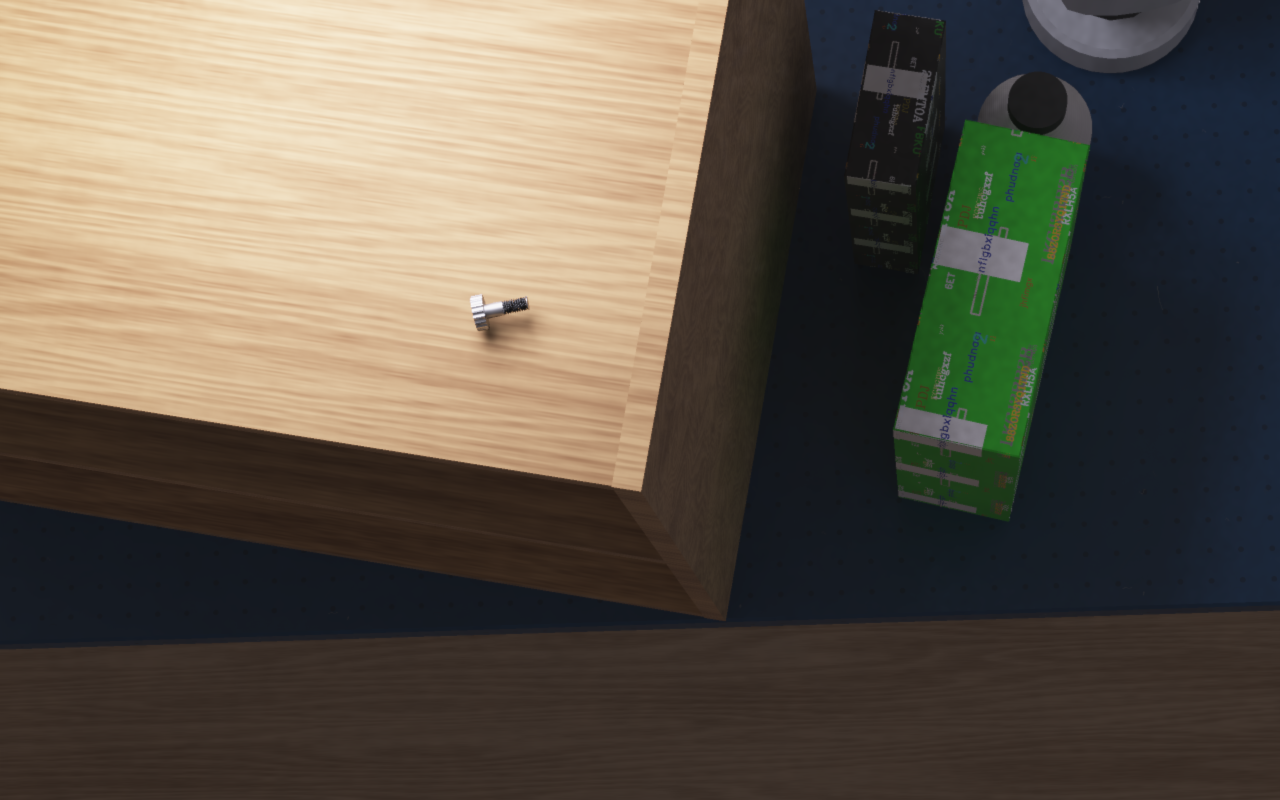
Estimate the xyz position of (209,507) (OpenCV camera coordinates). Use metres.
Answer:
(-0.244, 0.061, 1.595)

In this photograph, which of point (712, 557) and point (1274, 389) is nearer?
point (712, 557)

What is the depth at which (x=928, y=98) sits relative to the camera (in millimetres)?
1415

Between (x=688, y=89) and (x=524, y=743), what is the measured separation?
47.54 inches

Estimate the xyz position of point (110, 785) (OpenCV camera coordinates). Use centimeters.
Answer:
(-43.3, 31.6, 230.5)

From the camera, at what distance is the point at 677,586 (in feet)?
5.115

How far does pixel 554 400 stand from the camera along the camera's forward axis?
112.6 cm

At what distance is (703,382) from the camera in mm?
1274

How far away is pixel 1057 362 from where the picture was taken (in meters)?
1.573

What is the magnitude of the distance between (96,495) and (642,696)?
763 millimetres

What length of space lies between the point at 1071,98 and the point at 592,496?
1.119 ft

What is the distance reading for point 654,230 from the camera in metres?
1.135

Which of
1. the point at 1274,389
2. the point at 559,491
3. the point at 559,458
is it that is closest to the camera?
the point at 559,458

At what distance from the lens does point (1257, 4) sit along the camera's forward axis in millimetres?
1600

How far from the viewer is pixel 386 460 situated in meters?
1.359

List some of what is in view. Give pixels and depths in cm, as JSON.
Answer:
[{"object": "bolt", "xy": [494, 309], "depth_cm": 112.6}]

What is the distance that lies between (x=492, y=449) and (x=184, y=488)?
1.688ft

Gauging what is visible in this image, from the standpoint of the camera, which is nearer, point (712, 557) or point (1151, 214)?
point (712, 557)
